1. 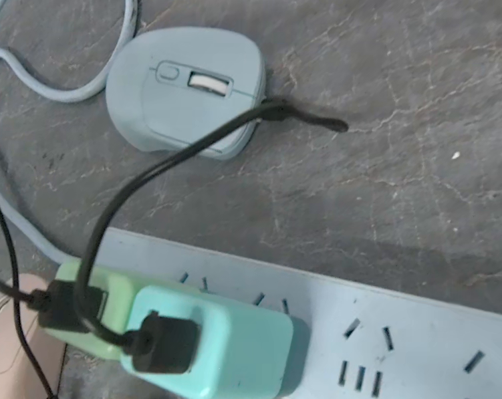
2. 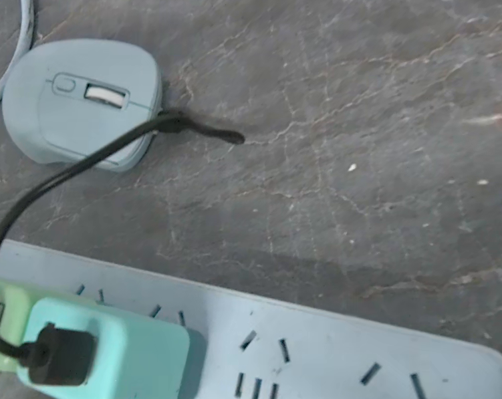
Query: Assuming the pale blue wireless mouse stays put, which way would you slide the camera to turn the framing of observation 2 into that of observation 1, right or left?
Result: left
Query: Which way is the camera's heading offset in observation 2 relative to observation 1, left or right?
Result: right
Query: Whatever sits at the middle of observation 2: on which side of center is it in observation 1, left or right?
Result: right
